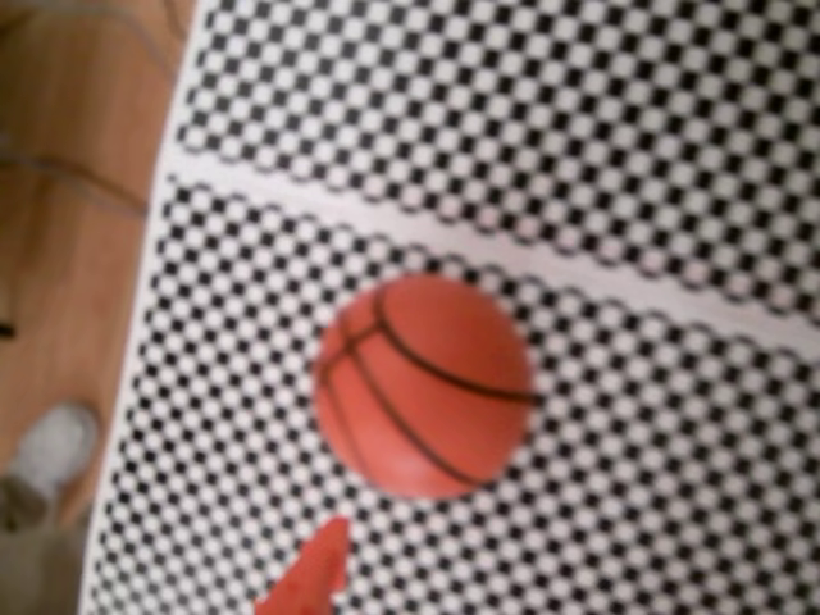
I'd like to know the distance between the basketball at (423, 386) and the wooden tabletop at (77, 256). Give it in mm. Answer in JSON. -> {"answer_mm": 1092}
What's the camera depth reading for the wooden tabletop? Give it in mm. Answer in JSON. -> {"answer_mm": 932}
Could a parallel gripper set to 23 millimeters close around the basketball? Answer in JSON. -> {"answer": false}
